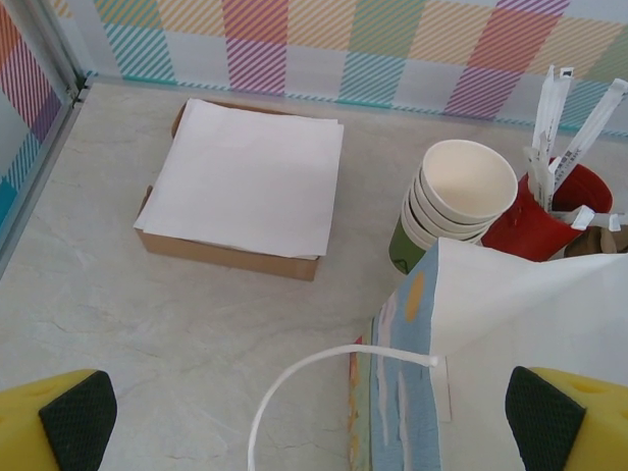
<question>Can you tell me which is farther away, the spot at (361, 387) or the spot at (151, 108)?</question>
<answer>the spot at (151, 108)</answer>
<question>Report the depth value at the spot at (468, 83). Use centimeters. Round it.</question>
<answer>about 61 centimetres</answer>
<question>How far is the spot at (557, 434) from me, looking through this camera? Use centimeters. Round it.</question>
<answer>about 8 centimetres</answer>
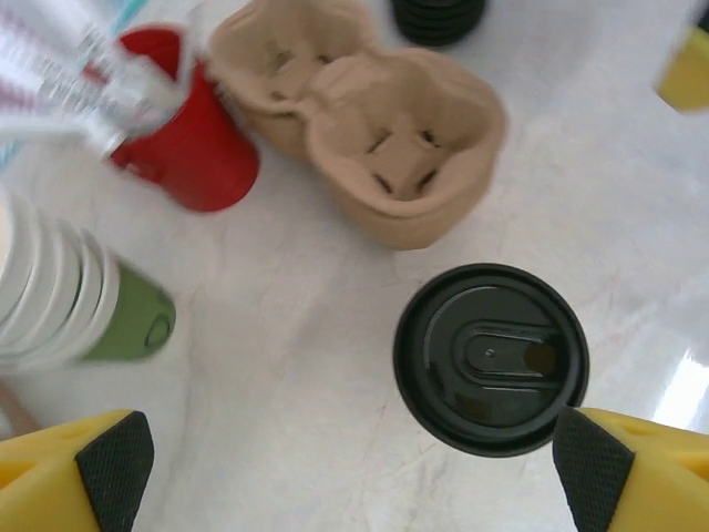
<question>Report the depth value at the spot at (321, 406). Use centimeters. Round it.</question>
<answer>about 32 centimetres</answer>
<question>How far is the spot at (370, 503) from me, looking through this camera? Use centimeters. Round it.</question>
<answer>about 29 centimetres</answer>
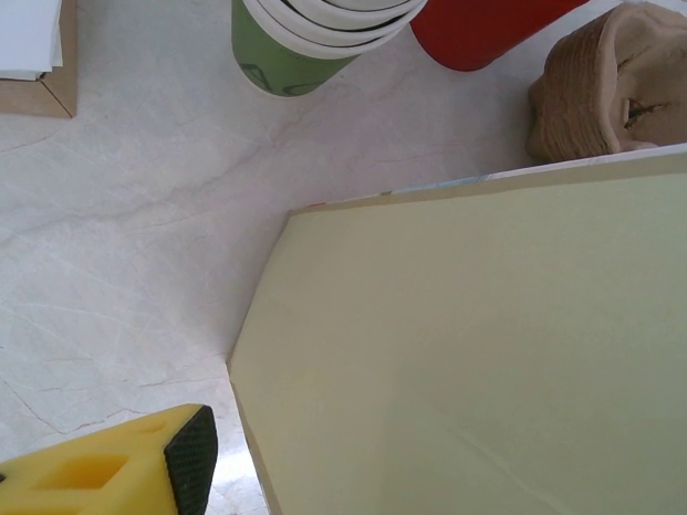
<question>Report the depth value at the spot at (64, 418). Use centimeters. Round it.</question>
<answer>about 25 centimetres</answer>
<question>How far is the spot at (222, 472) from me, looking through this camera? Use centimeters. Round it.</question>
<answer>about 28 centimetres</answer>
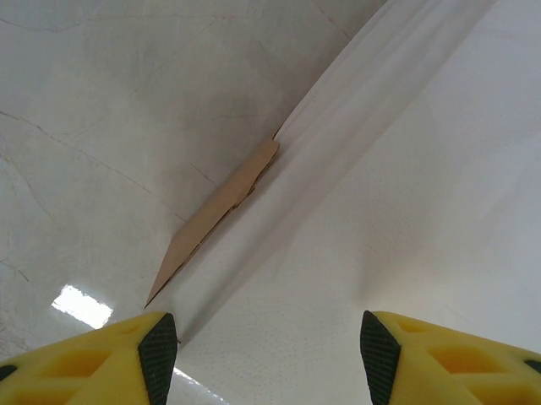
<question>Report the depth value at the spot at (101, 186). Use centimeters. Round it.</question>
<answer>about 14 centimetres</answer>
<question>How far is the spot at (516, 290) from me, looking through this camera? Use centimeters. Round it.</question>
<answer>about 10 centimetres</answer>
